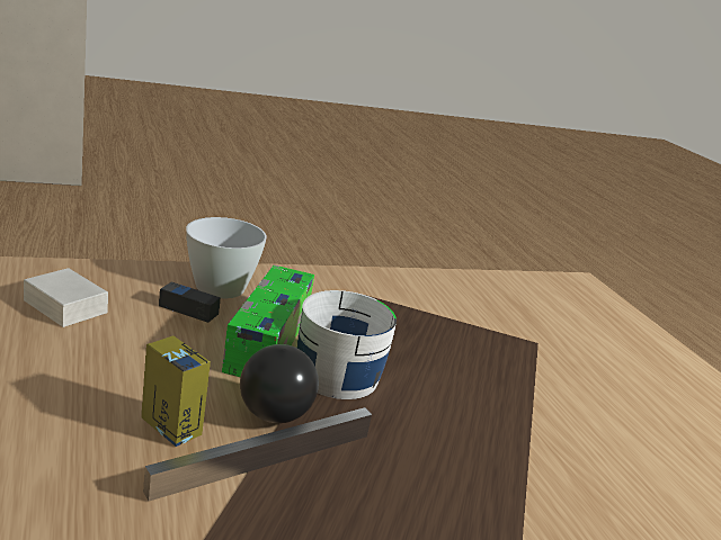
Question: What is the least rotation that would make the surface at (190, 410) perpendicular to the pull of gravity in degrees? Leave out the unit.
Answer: 90

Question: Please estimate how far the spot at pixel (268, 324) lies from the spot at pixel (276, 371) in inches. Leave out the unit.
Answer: 4

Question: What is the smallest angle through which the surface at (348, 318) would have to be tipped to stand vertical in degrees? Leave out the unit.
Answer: 2

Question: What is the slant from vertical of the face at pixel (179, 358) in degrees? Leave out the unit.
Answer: 89

